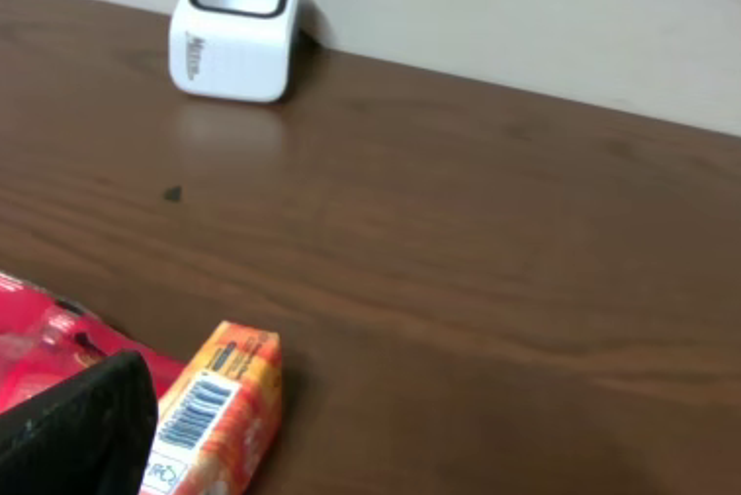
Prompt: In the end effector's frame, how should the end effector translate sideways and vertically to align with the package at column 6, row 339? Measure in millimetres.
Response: To line the gripper up with the package at column 6, row 339 in its own frame, it should move 170 mm to the left and 82 mm down.

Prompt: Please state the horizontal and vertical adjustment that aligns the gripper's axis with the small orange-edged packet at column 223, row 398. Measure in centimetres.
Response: You'd move 8.2 cm to the left and 8.7 cm down.

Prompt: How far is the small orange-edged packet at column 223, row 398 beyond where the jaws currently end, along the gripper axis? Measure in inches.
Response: Approx. 3.6 in.

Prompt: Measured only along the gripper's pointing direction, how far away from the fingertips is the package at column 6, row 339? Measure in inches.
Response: 4.5 in or so.

